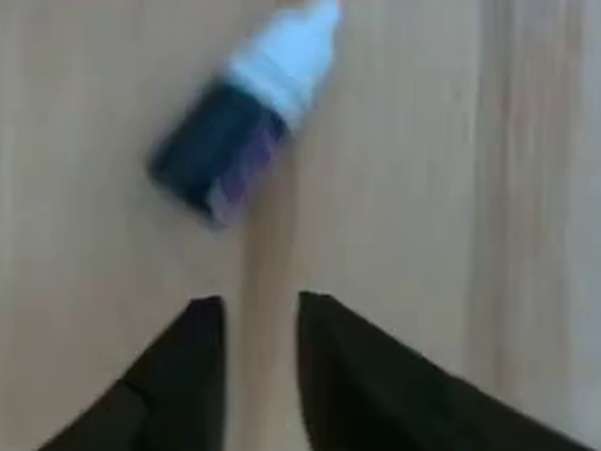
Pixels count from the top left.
more remote of the surface at (359, 321) and the small dark-purple food coloring bottle at pixel (243, 123) ... the small dark-purple food coloring bottle at pixel (243, 123)
distant one of the surface at (530, 395), the surface at (36, 317) ... the surface at (530, 395)
the surface at (154, 161) camera range ... 5 inches
the surface at (429, 302) depth ... 6 inches
measured distance the surface at (359, 321) to the small dark-purple food coloring bottle at pixel (243, 123) ... 2 inches
